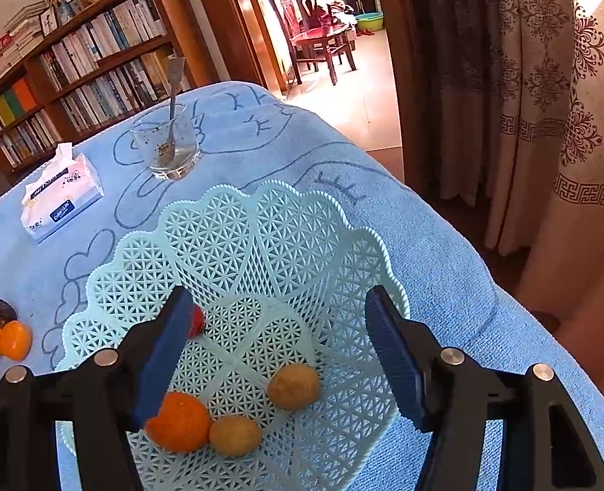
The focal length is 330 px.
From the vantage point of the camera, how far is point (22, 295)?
0.948 feet

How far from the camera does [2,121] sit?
50.07 inches

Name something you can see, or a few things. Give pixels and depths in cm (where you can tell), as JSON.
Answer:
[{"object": "patterned curtain", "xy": [602, 125]}, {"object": "tomato", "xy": [197, 320]}, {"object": "basket", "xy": [259, 233], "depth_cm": 22.7}]

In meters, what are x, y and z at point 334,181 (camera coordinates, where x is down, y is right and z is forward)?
(-0.051, 0.026, 0.261)

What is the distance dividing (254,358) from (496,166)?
0.941 meters

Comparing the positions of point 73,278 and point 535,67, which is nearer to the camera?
point 73,278

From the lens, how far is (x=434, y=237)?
198 millimetres

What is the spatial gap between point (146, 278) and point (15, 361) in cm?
20.0

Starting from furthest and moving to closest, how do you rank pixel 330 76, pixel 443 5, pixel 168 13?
pixel 330 76 → pixel 168 13 → pixel 443 5

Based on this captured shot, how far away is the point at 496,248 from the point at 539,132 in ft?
1.445

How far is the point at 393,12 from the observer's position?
485mm

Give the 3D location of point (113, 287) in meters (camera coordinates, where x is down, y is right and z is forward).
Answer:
(0.034, -0.137, 0.214)

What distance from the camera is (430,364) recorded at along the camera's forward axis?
0.078 meters

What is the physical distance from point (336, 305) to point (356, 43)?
3736 millimetres

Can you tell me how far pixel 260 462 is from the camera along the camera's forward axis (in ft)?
0.485

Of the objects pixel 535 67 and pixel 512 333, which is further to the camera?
pixel 535 67

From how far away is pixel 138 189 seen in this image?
14.55 inches

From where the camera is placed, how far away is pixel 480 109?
32.22 inches
